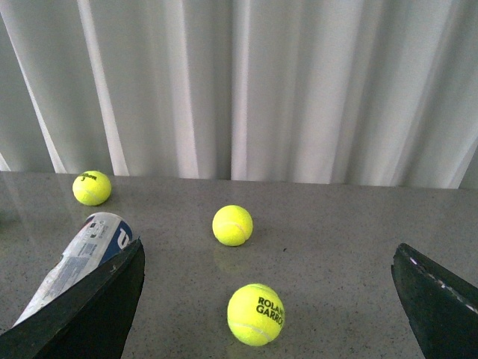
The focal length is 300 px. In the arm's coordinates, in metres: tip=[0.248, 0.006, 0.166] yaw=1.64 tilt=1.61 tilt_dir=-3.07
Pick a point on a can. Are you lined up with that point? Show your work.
Can: pixel (78, 258)
Going straight down, the gripper lands: below the picture
Error right in the picture ≈ -0.218 m
Error up in the picture ≈ 0.210 m
Picture right, in the arm's axes = (cos(yaw), sin(yaw)) = (cos(1.64), sin(1.64)) = (-0.069, 0.998)
Picture up, in the arm's axes = (-sin(yaw), cos(yaw)) = (-0.998, -0.069)
Move = error right · picture right + error up · picture up = -0.218 · (-0.069, 0.998) + 0.210 · (-0.998, -0.069) = (-0.195, -0.232) m
Goal = tip + move = (0.248, 0.006) + (-0.195, -0.232) = (0.053, -0.226) m
Distance to move = √((-0.195)² + (-0.232)²) = 0.303 m
Lined up (within 0.02 m)? 0.303 ≥ 0.02, so no
